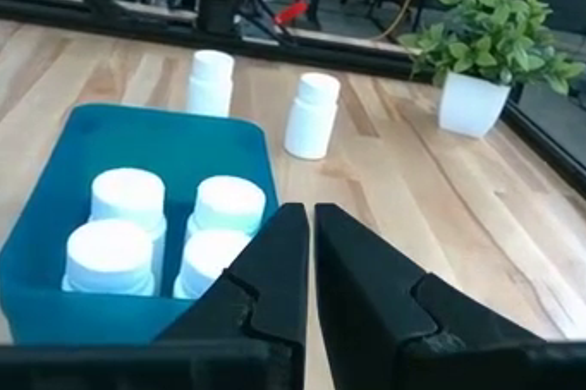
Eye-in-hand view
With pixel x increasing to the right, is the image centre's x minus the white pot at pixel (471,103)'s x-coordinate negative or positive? negative
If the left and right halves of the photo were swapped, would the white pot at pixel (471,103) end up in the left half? yes
